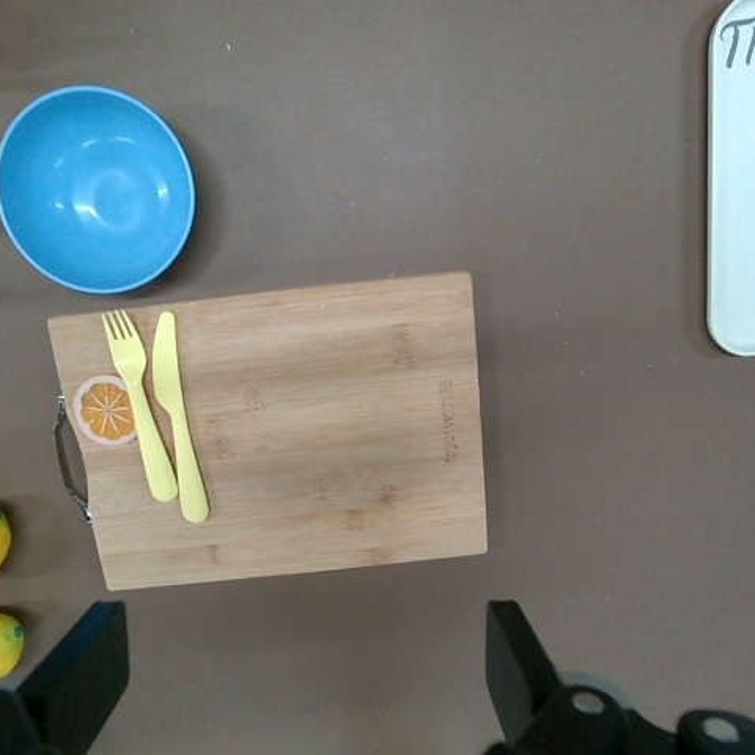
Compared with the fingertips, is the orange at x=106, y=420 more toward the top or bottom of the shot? Top
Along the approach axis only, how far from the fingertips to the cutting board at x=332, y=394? 12.7 inches
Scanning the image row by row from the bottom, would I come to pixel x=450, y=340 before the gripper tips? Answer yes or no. No
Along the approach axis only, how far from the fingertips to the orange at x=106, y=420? 12.6 inches
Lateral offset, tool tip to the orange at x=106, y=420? 7.1 inches left
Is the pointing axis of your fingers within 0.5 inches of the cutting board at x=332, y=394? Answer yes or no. No
